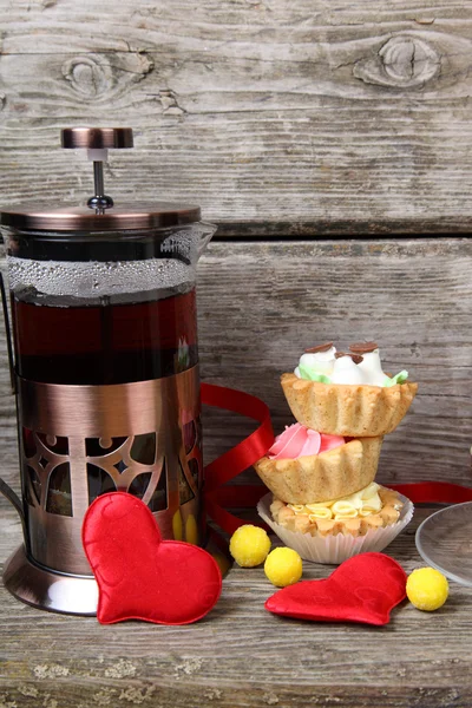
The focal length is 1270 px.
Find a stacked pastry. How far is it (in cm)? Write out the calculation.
Location: (335, 456)
Edges: (323, 559), (352, 345)
Apparent span = √((352 - 323)² + (559 - 345)²) = 216 px
Physical span ≈ 10.4 cm
Depth = focal length · physical span / apparent span = 1270 · 10.4 / 216 = 61.1 cm
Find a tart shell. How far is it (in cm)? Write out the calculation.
Location: (347, 406)
Edges: (287, 401), (407, 410)
Apparent span = √((407 - 287)² + (410 - 401)²) = 120 px
Physical span ≈ 5.7 cm
Depth = focal length · physical span / apparent span = 1270 · 5.7 / 120 = 60.3 cm
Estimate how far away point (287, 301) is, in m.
0.677
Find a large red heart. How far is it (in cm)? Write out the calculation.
Location: (145, 566)
Edges: (85, 515), (202, 616)
Apparent span = √((202 - 85)² + (616 - 515)²) = 155 px
Physical span ≈ 6.9 cm
Depth = focal length · physical span / apparent span = 1270 · 6.9 / 155 = 56.5 cm
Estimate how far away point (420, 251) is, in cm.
67.1
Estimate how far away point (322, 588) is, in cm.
58.2
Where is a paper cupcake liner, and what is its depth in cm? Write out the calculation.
Location: (338, 542)
Edges: (274, 532), (408, 523)
Apparent span = √((408 - 274)² + (532 - 523)²) = 134 px
Physical span ≈ 6.5 cm
Depth = focal length · physical span / apparent span = 1270 · 6.5 / 134 = 61.6 cm
